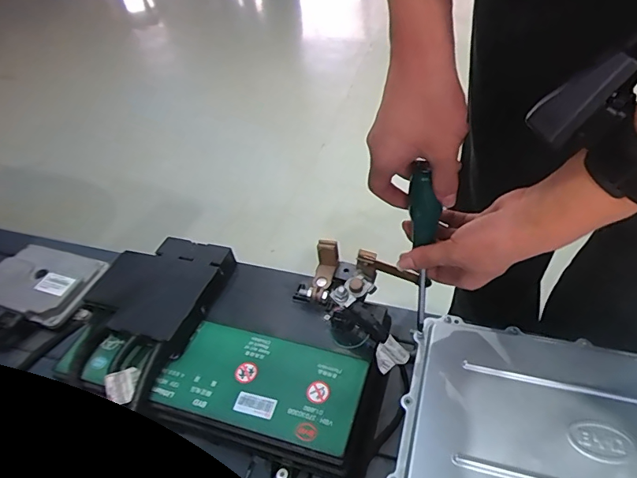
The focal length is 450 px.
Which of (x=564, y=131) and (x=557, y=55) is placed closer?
(x=564, y=131)

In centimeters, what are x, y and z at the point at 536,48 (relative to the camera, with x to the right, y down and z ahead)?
(18.4, -16.1, 37.2)

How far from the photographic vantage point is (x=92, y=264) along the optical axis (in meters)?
0.675

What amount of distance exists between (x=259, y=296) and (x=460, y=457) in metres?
0.291

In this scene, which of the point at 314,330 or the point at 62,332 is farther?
the point at 62,332

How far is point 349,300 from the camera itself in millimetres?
501

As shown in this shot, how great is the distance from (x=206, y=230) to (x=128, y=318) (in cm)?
72.5

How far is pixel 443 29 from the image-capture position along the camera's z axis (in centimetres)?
29.2

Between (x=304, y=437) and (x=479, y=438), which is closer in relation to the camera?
(x=479, y=438)

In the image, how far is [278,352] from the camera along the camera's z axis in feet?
1.661

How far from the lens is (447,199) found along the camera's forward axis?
36.4 centimetres

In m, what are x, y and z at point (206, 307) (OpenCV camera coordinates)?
(-0.135, 0.082, 0.551)

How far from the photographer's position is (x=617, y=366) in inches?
16.81

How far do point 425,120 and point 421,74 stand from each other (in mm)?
30

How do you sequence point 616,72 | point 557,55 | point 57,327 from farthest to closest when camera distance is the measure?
1. point 57,327
2. point 557,55
3. point 616,72

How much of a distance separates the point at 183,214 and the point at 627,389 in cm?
125.8

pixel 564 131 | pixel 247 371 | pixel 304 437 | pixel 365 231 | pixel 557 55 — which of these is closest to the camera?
pixel 564 131

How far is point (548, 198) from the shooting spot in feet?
1.050

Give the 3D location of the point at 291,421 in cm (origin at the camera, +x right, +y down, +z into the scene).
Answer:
(-2.7, 18.2, 45.1)

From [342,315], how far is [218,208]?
2.733ft

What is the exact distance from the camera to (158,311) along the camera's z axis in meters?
0.521

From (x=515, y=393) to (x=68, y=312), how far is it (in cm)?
56.8

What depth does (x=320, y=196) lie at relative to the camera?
51.60 inches
